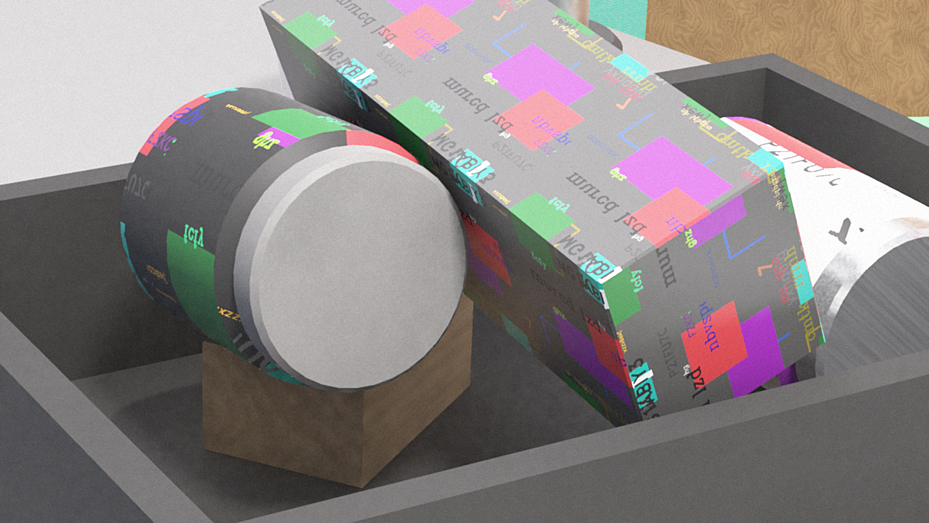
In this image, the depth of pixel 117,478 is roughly 26.7 in.
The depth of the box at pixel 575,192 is 29.0 in.
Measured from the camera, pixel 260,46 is 49.1 in away.
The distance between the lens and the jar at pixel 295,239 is 29.3 in.
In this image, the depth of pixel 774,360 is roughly 29.8 in.
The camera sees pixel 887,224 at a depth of 33.3 in.
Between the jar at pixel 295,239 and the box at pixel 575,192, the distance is 3.3 in.
